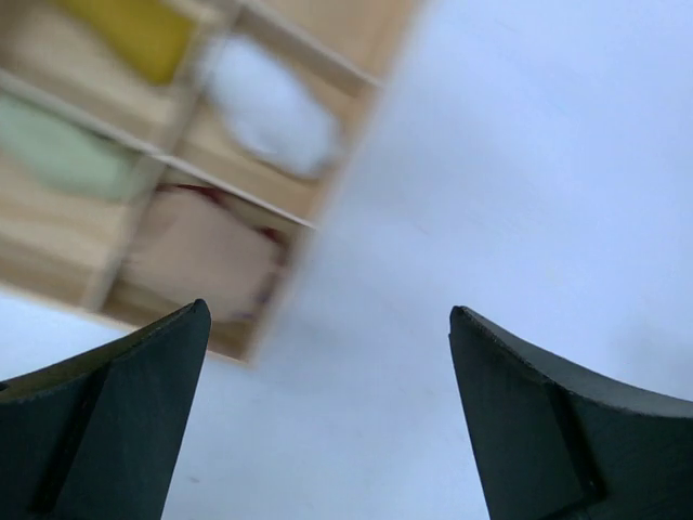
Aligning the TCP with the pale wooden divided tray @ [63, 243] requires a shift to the left.
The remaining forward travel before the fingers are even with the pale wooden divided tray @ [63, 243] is 10.2 centimeters.
